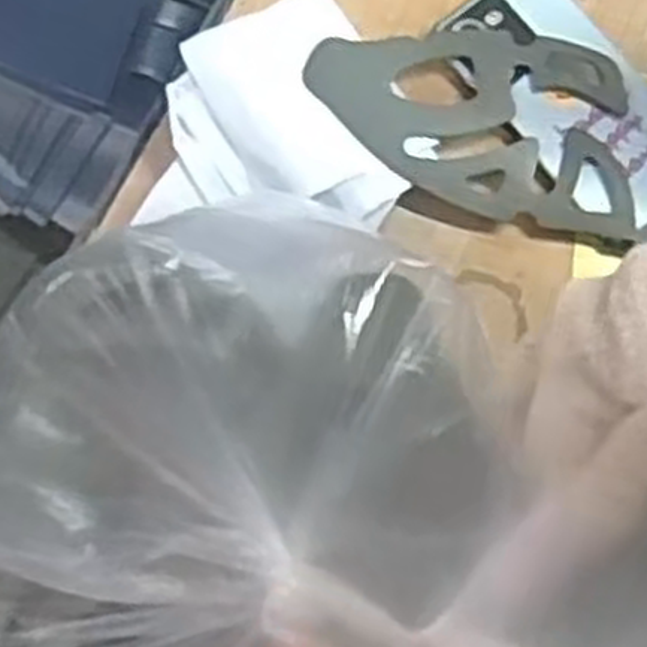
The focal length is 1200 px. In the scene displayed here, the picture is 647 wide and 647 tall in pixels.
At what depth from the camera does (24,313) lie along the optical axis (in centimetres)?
53.2

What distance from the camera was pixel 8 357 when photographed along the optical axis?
0.53 m

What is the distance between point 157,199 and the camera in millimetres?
660

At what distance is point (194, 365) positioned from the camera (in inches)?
20.15

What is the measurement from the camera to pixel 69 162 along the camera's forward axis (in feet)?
3.43

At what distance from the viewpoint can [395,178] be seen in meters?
0.66

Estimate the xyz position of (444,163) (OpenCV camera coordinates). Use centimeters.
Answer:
(6.7, -8.9, 66.1)

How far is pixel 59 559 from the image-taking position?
503 mm

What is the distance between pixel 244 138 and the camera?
0.66m

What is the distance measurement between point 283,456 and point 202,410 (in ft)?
0.13

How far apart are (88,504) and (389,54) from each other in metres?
0.31

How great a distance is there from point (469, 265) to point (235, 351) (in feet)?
0.63

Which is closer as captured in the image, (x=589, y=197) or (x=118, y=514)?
(x=118, y=514)

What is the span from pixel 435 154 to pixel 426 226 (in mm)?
40

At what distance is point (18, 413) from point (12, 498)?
0.03 metres

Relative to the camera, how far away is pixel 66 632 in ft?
1.70

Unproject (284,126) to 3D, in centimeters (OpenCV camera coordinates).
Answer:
(-2.2, -10.9, 66.0)

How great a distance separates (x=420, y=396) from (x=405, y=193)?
0.19 metres

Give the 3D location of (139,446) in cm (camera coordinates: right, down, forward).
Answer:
(-7.4, 4.8, 50.8)
